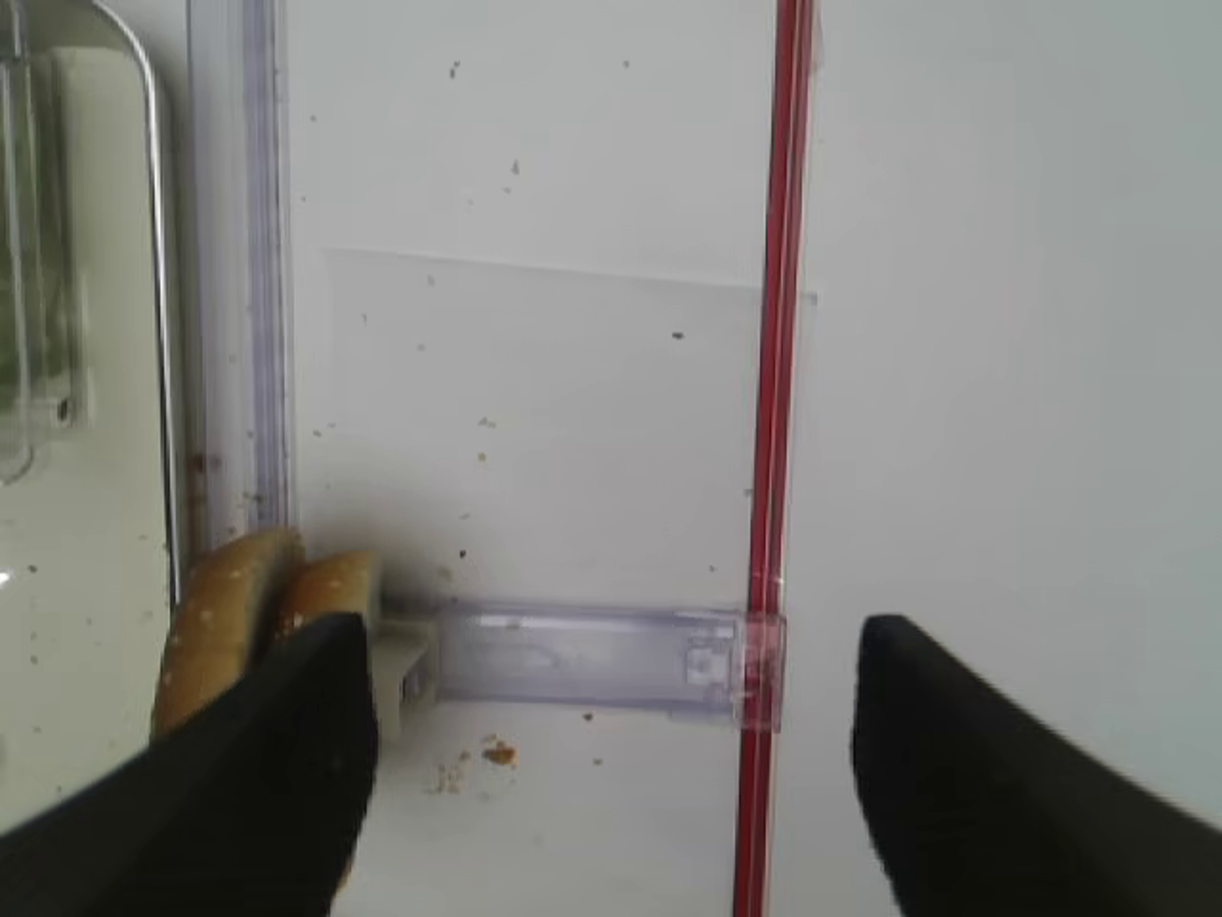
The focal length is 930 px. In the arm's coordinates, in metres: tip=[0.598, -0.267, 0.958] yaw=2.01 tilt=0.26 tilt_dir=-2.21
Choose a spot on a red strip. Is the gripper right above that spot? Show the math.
Red strip: pixel (757, 755)
Spot straight below the gripper: (681, 447)
Error right in the image ≈ 0.028 m
Error up in the image ≈ -0.104 m
Image right, in the arm's axes = (cos(yaw), sin(yaw)) = (cos(2.01), sin(2.01)) = (-0.425, 0.905)
Image up, in the arm's axes = (-sin(yaw), cos(yaw)) = (-0.905, -0.425)
Move = error right × image right + error up × image up = 0.028 × (-0.425, 0.905) + (-0.104) × (-0.905, -0.425) = (0.082, 0.070) m
Target = tip + move = (0.598, -0.267) + (0.082, 0.070) = (0.680, -0.197) m
Length of the move = √(0.082² + 0.070²) = 0.108 m
Lined up (within 0.02 m)? 0.108 ≥ 0.02, so no
